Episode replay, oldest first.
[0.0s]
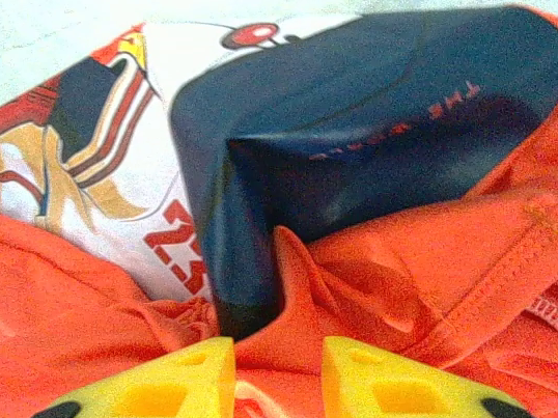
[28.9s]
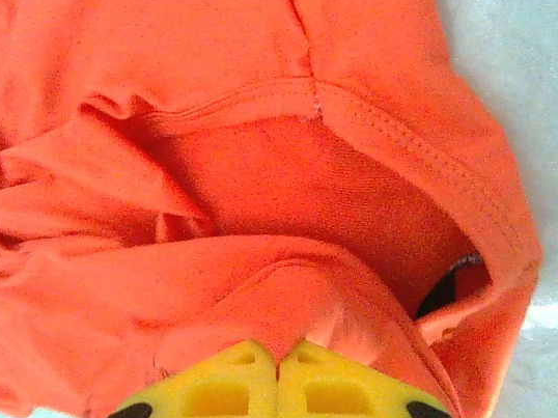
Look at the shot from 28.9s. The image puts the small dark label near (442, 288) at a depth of 13.4cm.
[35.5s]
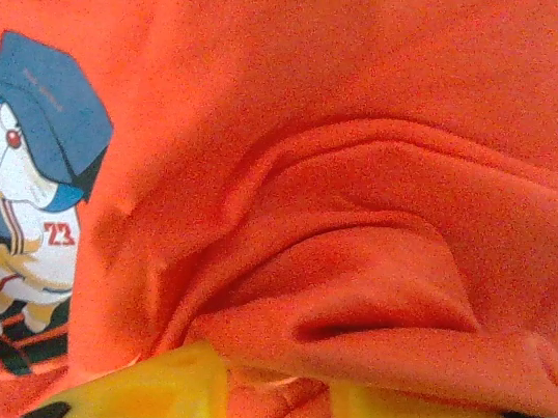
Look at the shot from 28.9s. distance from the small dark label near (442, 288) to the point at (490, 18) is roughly 8.1cm
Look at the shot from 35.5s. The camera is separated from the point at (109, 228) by 8.0cm.
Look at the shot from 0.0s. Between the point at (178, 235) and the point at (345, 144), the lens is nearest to the point at (345, 144).
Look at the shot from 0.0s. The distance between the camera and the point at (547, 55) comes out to 12.1cm.
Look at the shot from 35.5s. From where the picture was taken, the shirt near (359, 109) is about 8.1cm away.
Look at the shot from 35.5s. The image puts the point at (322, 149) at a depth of 8.3cm.
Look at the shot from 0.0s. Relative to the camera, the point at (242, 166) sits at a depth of 11.3cm.
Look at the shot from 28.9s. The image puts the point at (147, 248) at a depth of 17.6cm.
